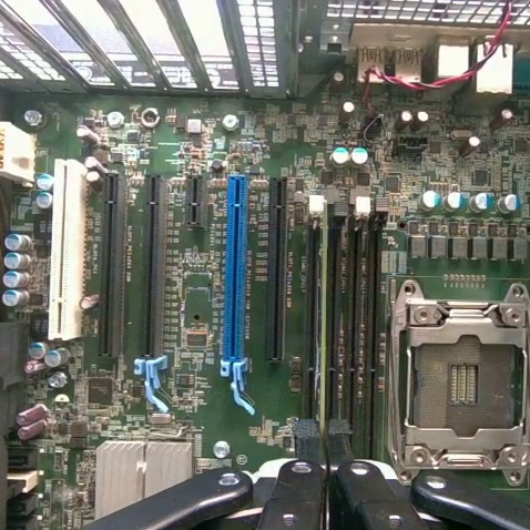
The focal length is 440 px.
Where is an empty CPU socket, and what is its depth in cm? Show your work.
Position in the image: (466, 383)
Edge pixels: (461, 301), (468, 468)
Apparent span = sqrt((468 - 461)^2 + (468 - 301)^2) = 167 px
Real span: about 8.4 cm
Depth = focal length * real span / apparent span = 440 * 8.4 / 167 = 22.1 cm
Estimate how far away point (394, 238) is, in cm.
22.3
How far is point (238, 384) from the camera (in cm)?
21.0
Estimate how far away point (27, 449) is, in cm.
21.5
